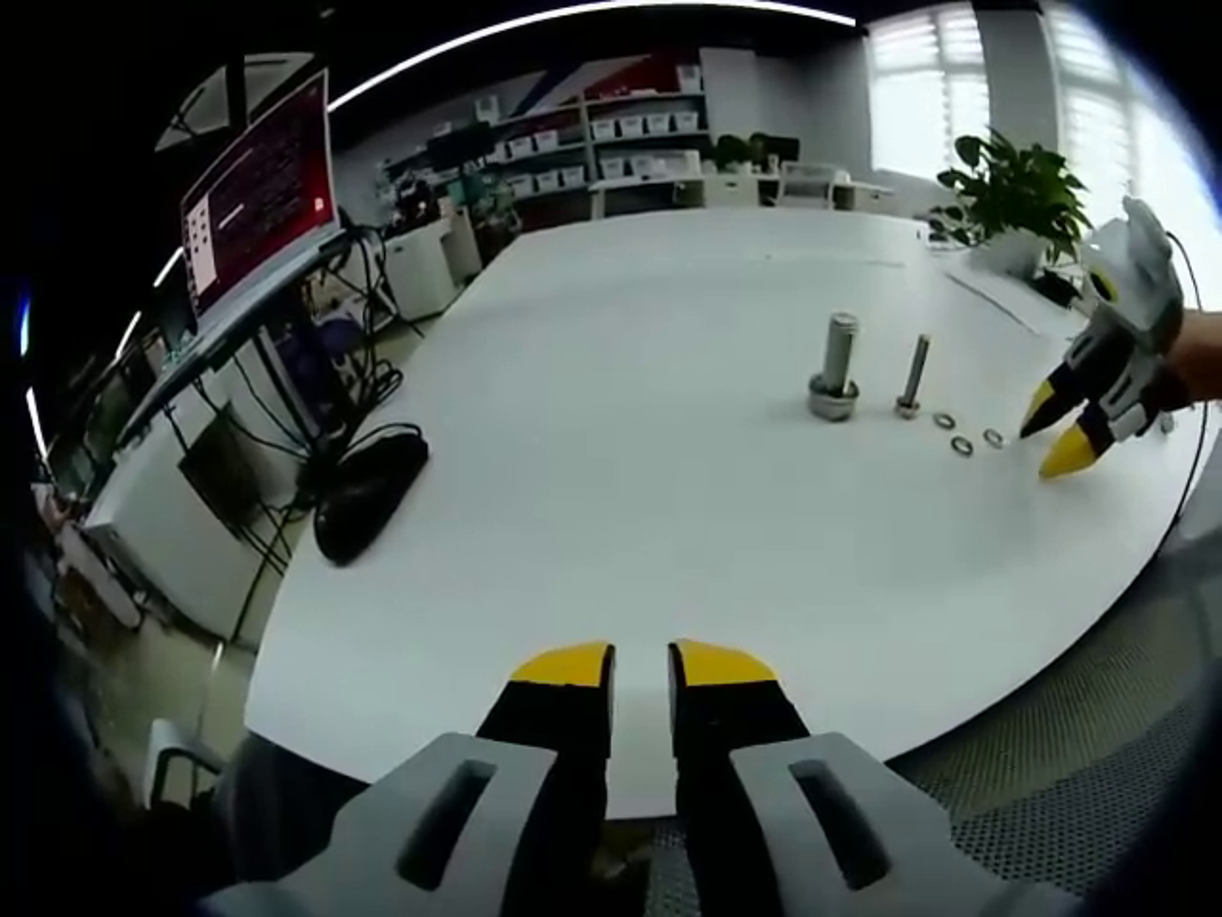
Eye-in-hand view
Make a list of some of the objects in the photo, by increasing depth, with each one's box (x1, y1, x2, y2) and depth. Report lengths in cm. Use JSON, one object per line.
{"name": "large metal bolt", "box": [821, 313, 859, 397], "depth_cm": 20.8}
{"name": "black computer mouse", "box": [313, 430, 430, 565], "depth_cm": 22.8}
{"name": "large metal bolt", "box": [895, 334, 930, 418], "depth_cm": 23.6}
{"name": "green potted plant", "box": [714, 134, 752, 172], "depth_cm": 254.0}
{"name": "white storage bin", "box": [619, 115, 643, 138], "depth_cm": 358.2}
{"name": "white storage bin", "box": [590, 118, 617, 141], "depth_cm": 361.5}
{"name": "white storage bin", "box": [535, 170, 559, 193], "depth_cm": 387.7}
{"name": "white storage bin", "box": [508, 176, 535, 199], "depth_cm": 387.9}
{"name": "white storage bin", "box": [601, 157, 624, 180], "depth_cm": 390.1}

